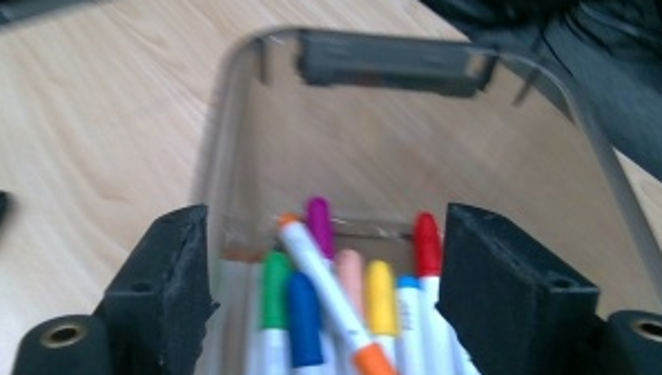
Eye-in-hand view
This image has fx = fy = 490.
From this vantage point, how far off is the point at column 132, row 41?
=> About 0.406 meters
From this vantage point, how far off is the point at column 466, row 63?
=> About 0.246 meters
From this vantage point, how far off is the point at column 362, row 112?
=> About 0.267 meters
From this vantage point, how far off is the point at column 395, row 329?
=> About 0.263 meters
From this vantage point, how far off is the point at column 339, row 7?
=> About 0.471 meters
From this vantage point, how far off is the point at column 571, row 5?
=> About 1.679 meters
